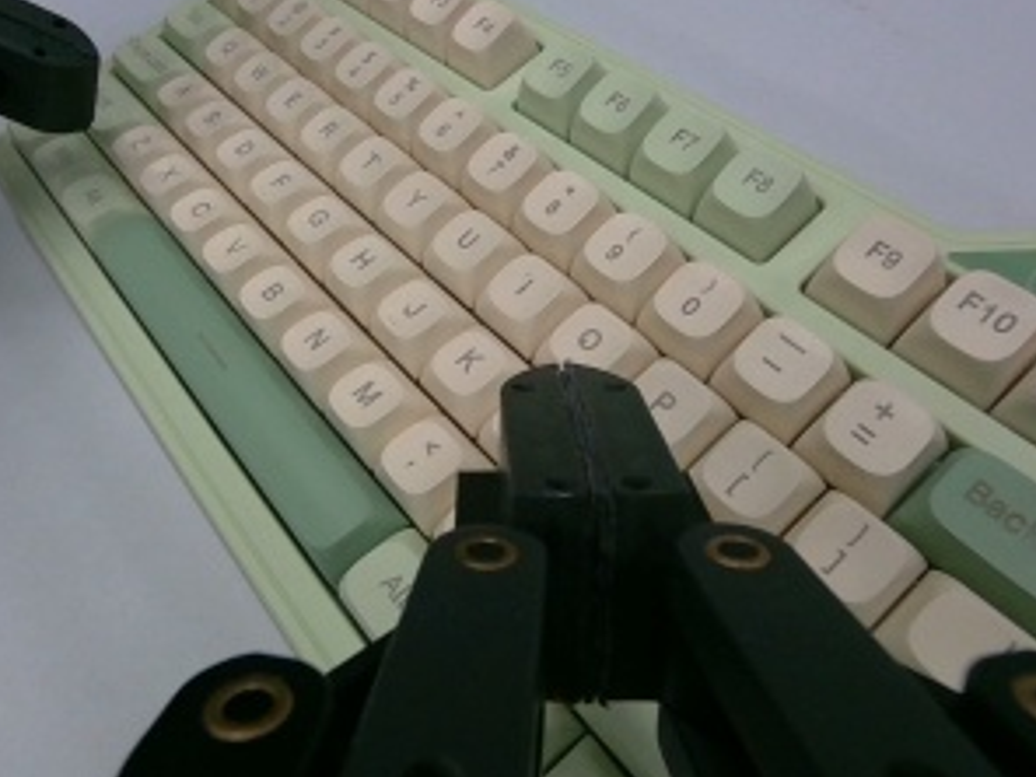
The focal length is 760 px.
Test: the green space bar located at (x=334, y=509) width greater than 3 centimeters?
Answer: No
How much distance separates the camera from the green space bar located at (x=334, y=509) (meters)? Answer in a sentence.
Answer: The estimated depth of the green space bar located at (x=334, y=509) from the camera is 0.139 meters.
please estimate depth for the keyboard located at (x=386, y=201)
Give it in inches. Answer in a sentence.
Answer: The distance from the camera to the keyboard located at (x=386, y=201) is 6.9 inches.
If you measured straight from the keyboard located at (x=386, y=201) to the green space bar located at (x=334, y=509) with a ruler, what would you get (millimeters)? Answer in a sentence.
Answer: The actual distance between the keyboard located at (x=386, y=201) and the green space bar located at (x=334, y=509) is close to 74 millimeters.
